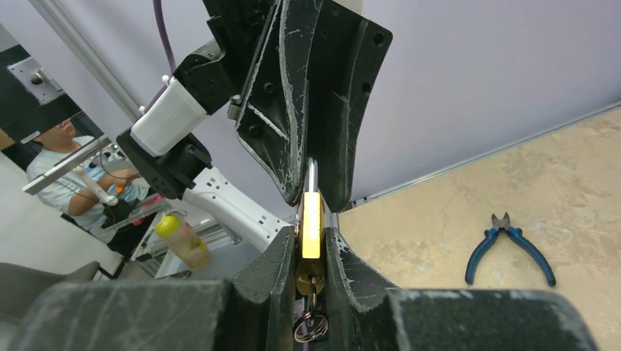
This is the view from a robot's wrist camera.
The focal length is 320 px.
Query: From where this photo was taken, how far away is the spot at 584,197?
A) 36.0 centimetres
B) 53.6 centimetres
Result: B) 53.6 centimetres
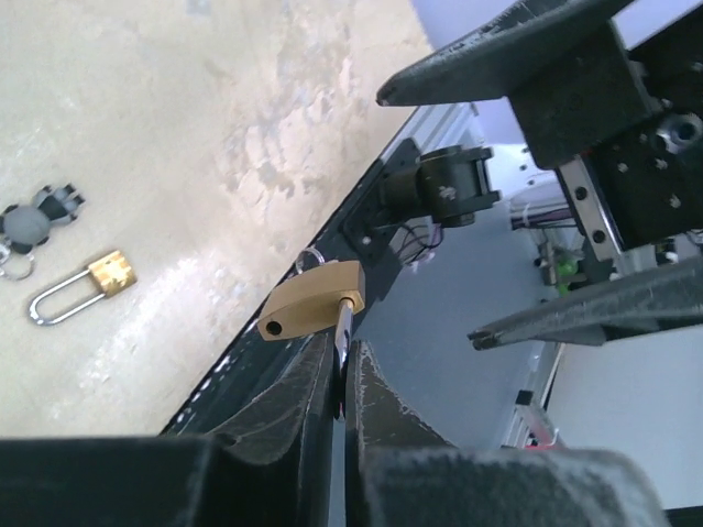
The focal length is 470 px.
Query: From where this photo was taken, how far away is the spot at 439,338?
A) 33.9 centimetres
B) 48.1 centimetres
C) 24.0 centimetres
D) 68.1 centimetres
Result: D) 68.1 centimetres
